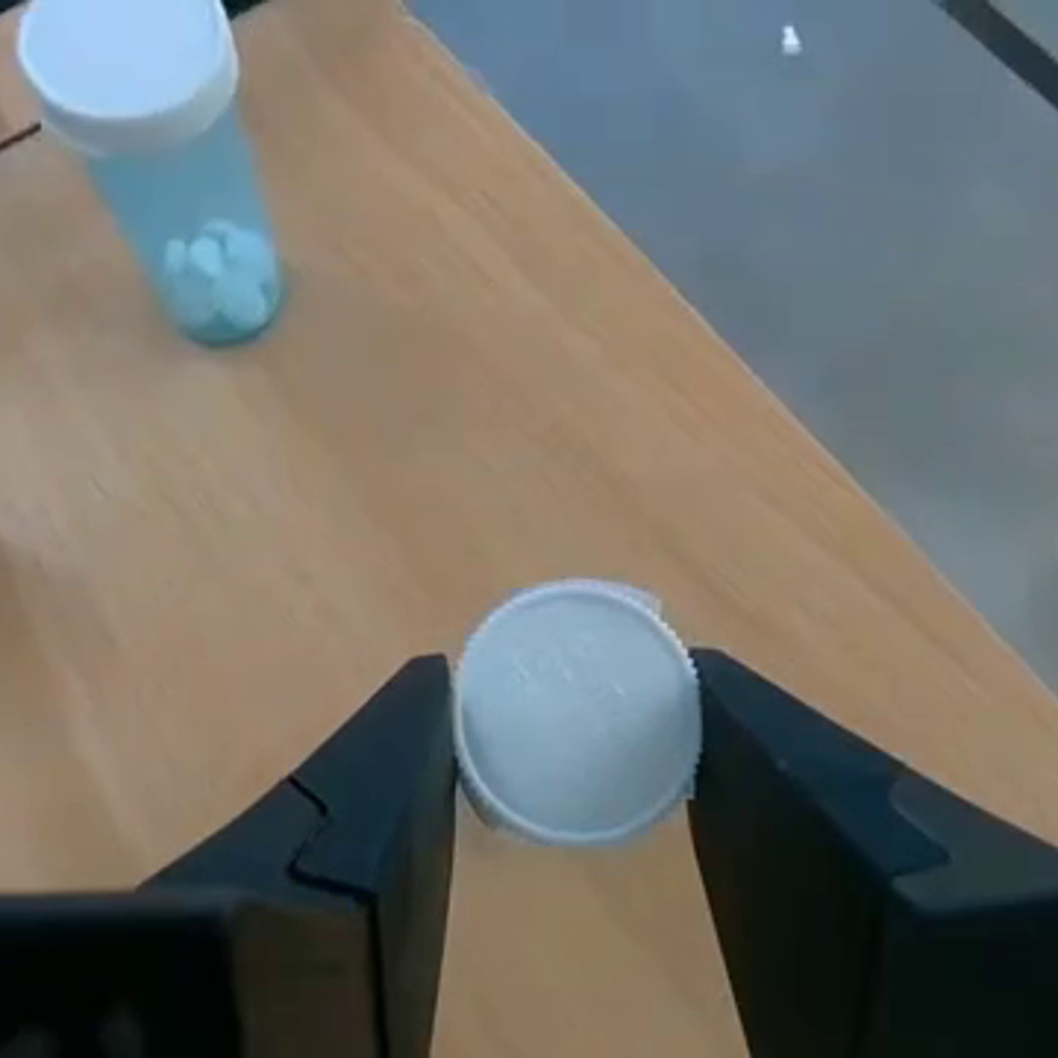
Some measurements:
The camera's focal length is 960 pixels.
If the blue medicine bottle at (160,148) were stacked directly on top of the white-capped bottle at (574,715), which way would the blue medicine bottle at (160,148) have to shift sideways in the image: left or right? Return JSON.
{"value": "right"}
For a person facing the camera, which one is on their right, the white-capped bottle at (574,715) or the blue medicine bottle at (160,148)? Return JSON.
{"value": "the blue medicine bottle"}
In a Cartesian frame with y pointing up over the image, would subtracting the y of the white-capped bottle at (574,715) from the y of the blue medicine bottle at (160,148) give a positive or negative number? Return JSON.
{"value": "positive"}
